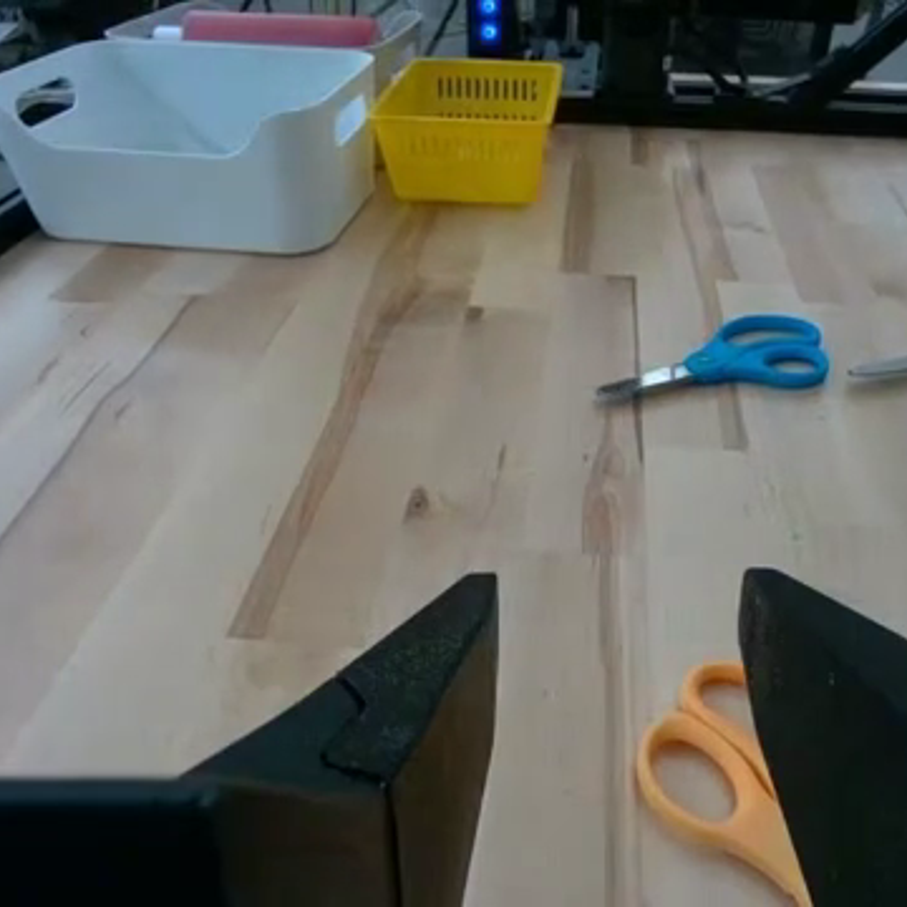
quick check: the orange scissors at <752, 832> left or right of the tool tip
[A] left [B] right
B
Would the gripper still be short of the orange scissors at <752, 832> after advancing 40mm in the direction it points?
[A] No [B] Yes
B
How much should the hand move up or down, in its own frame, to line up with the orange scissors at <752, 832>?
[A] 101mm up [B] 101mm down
B
